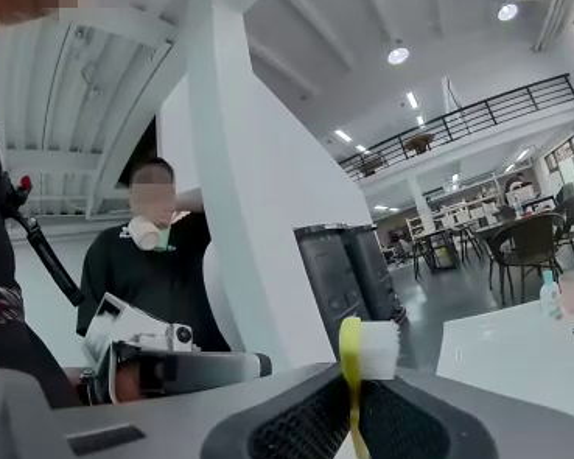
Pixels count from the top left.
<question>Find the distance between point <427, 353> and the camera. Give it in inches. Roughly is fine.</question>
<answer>48</answer>
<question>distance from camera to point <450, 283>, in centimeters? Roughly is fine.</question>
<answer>262</answer>
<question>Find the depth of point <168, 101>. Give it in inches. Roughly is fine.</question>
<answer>73</answer>
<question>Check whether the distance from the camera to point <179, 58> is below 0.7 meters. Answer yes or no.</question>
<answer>no</answer>
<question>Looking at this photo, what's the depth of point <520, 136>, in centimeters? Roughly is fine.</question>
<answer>357</answer>
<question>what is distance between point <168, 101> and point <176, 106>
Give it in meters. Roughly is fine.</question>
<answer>0.09</answer>
